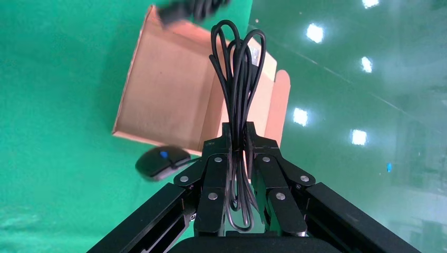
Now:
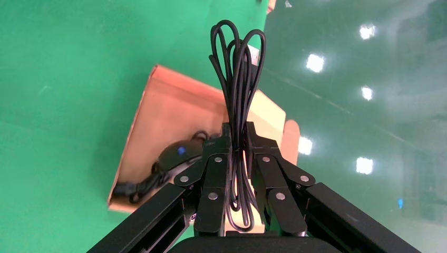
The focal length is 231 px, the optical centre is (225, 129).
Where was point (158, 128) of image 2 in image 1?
[156, 71]
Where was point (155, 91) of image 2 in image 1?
[152, 36]
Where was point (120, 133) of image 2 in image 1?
[119, 73]
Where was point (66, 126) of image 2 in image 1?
[68, 61]
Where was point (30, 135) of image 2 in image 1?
[35, 66]
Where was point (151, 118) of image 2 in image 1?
[149, 61]
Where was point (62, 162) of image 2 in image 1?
[66, 94]
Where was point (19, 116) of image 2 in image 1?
[24, 48]
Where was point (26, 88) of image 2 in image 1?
[29, 22]
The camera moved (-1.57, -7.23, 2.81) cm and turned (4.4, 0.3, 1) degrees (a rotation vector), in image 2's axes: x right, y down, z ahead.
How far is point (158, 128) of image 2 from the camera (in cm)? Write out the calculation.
Match in image 1: (156, 71)
Lens distortion: small
With the camera's turn undone = (156, 71) rotated by (-4.4, -0.3, -1) degrees = (155, 91)
Parallax in y = 91 − 128 = -37 px
Pixels from centre = 91 − 129 = -38 px
Depth = (focal length × move down − pixels from centre × move ahead) ÷ parallax = (231 × (-7.23) − (-38) × 2.81) ÷ (-37) = (-1670.13 − (-106.78)) ÷ (-37) = -1563.35 ÷ (-37) = 42.3 cm
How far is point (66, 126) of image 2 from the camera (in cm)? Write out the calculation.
Match in image 1: (68, 61)
Lens distortion: small
With the camera's turn undone = (68, 61) rotated by (-4.4, -0.3, -1) degrees = (68, 82)
Parallax in y = 82 − 126 = -44 px
Pixels from centre = 82 − 129 = -47 px
Depth = (focal length × move down − pixels from centre × move ahead) ÷ parallax = (231 × (-7.23) − (-47) × 2.81) ÷ (-44) = (-1670.13 − (-132.07)) ÷ (-44) = -1538.06 ÷ (-44) = 35.0 cm
